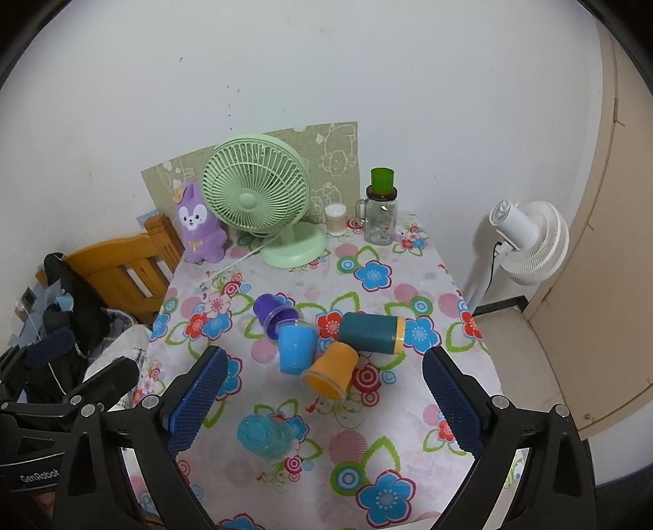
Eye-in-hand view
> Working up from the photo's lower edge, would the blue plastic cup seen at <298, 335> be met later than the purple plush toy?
no
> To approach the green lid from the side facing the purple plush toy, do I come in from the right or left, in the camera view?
left
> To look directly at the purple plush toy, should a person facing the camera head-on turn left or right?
right
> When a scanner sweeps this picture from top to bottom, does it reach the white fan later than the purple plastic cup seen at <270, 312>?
no
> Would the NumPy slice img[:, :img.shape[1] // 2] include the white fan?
no
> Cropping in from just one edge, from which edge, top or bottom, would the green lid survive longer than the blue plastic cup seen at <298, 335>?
bottom
